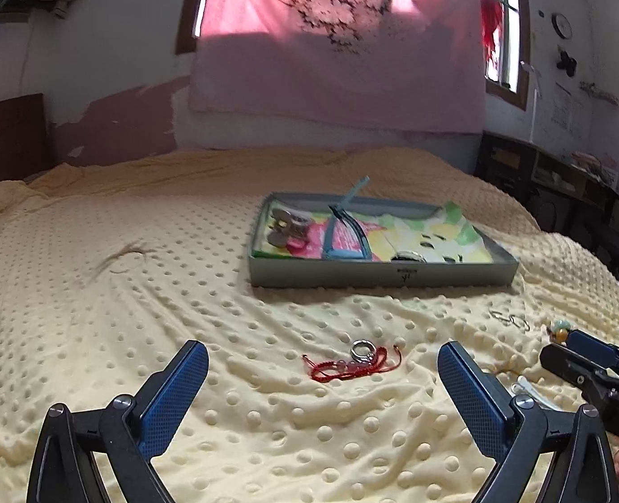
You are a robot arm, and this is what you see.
**Question:** How far is the bed seen at (104, 289) to the pink curtain seen at (337, 52)?
**Answer:** 1160 mm.

**Question:** What's the 3D distance the grey tray seen at (382, 274) to the desk seen at (552, 177)?
**Answer:** 1259 mm.

**Question:** Is the point at (343, 154) less than 470 mm from the camera? (Y/N)
**Answer:** N.

